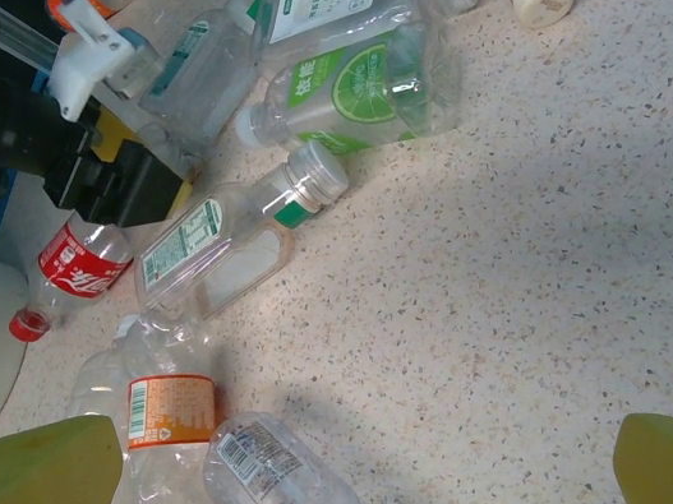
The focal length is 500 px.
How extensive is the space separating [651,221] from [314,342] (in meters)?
0.20

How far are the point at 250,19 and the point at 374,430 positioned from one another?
13.54 inches

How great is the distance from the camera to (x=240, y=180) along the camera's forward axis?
1.375 ft

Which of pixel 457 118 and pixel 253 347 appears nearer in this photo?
pixel 457 118

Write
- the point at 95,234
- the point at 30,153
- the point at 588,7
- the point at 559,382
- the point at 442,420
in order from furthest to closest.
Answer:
the point at 95,234
the point at 30,153
the point at 588,7
the point at 442,420
the point at 559,382

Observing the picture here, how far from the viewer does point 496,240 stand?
271 mm

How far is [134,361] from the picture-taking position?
321mm

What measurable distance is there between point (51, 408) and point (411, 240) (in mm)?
383

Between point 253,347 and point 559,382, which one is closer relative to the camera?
point 559,382

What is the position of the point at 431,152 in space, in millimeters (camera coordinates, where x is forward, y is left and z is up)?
(315, -60, 63)

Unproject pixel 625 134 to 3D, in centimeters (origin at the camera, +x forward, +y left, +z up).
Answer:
(24.9, -14.8, 6.0)

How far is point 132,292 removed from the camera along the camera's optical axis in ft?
1.50

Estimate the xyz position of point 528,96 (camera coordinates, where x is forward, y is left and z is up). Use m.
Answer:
(0.288, -0.112, 0.091)

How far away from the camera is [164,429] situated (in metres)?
0.30

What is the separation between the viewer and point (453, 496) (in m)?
0.24

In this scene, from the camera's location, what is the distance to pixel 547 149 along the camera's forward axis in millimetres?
270

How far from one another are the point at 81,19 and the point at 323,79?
0.572 feet

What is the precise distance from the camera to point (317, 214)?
13.96 inches

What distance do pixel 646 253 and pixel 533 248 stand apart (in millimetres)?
53

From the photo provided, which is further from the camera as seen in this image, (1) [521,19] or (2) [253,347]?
(2) [253,347]

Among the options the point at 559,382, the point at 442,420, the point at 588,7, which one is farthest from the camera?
the point at 588,7

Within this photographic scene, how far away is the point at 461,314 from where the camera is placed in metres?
0.27

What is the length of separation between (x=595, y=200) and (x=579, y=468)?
0.420ft
